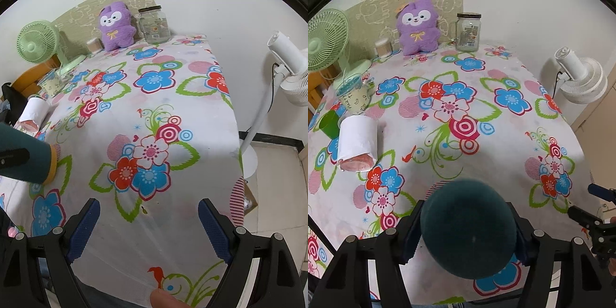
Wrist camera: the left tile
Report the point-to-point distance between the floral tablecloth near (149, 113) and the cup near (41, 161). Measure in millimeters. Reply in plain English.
Straight-line distance, the floral tablecloth near (149, 113) to the cup near (41, 161): 160 millimetres.

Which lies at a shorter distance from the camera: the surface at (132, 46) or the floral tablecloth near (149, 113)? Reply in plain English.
Checking the surface at (132, 46) against the floral tablecloth near (149, 113), the one with less depth is the floral tablecloth near (149, 113).

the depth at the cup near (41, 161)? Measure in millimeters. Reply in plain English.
From the lens, the cup near (41, 161) is about 146 millimetres away.

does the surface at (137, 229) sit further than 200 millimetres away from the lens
No.

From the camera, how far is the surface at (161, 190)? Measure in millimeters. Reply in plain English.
The surface at (161, 190) appears at a camera distance of 139 millimetres.

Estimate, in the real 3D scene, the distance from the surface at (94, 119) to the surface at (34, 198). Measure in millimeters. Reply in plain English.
The direct distance between the surface at (94, 119) and the surface at (34, 198) works out to 168 millimetres.

